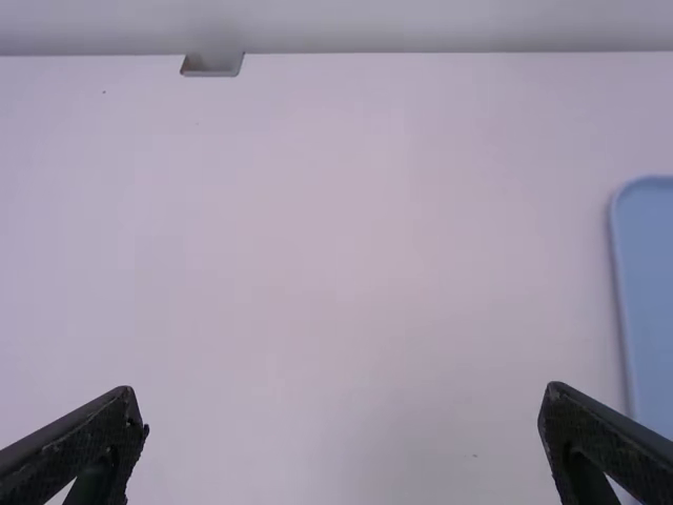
**Question:** Left of the end effector or right of it, where's the blue tray at pixel 641,213?
1. left
2. right
**Answer:** 2

**Question:** What distance along the pointing axis separates the jaws from the blue tray at pixel 641,213?
1. 0.536 m
2. 0.341 m
3. 0.217 m
**Answer:** 3

